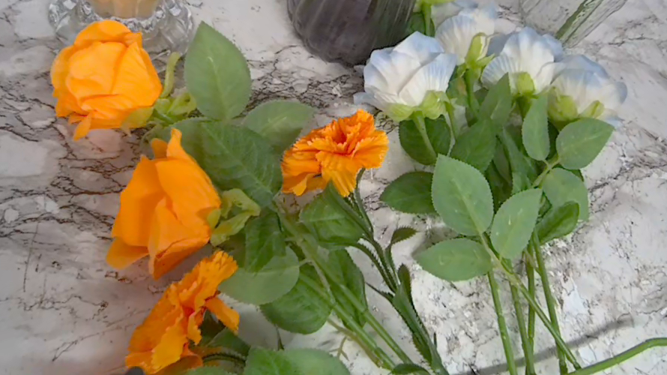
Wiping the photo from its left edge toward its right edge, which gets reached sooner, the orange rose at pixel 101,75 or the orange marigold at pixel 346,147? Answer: The orange rose.
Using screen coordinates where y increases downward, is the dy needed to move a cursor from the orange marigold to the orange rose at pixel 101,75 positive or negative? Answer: Negative.
